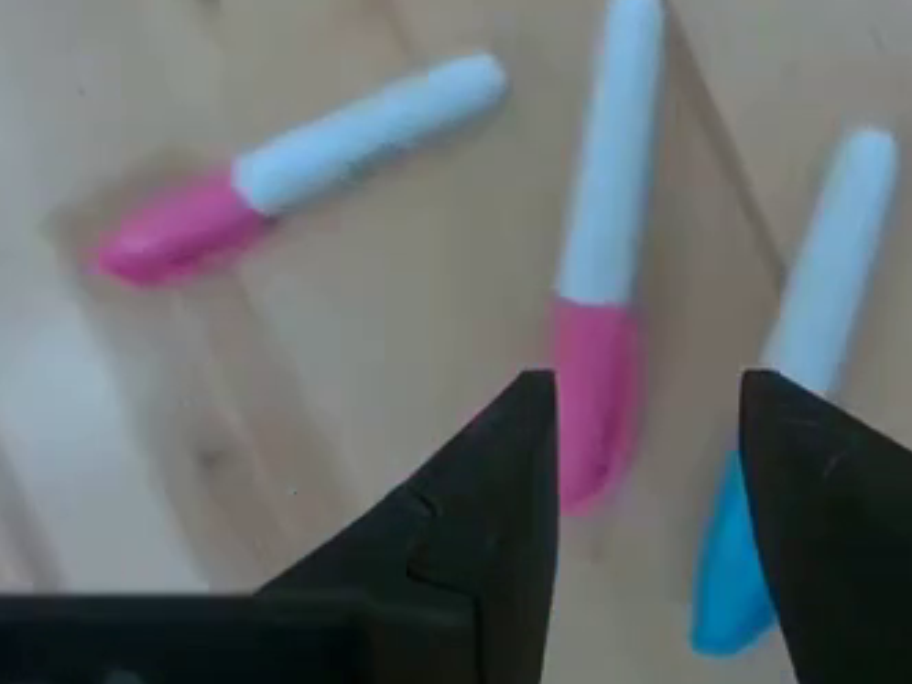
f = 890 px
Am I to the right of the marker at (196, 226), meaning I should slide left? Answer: yes
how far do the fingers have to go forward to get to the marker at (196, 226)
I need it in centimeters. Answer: 5.6
